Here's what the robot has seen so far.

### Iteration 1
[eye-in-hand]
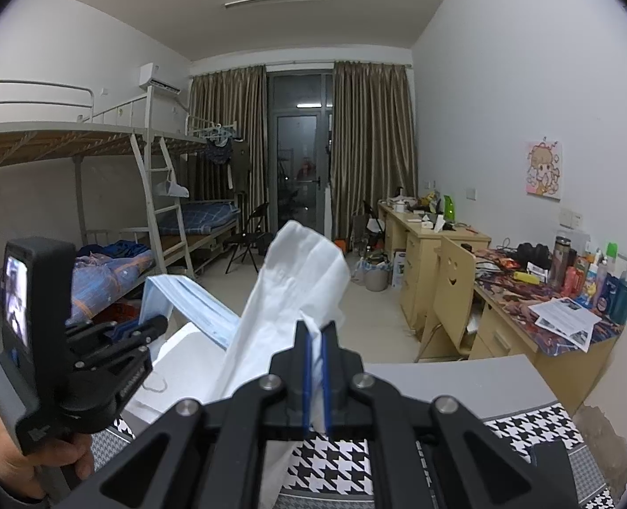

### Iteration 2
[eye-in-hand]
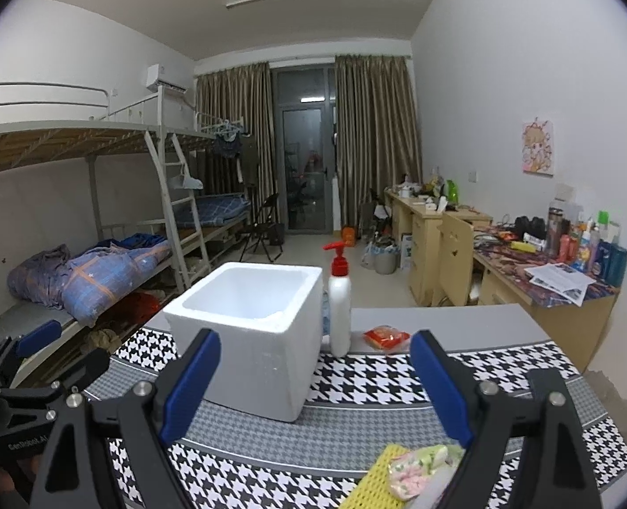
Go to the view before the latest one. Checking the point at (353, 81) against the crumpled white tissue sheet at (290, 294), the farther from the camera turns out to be the point at (353, 81).
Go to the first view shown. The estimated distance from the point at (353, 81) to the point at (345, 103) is 1 foot.
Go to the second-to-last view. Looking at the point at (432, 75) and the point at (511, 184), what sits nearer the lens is the point at (511, 184).
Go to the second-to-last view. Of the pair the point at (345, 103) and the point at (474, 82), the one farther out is the point at (345, 103).
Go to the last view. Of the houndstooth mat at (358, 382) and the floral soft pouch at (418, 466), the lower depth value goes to the floral soft pouch.
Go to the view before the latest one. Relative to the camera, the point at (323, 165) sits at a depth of 12 feet.
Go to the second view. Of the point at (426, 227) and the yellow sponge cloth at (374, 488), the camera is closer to the yellow sponge cloth at (374, 488).
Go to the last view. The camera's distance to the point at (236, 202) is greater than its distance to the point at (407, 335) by 10 feet.
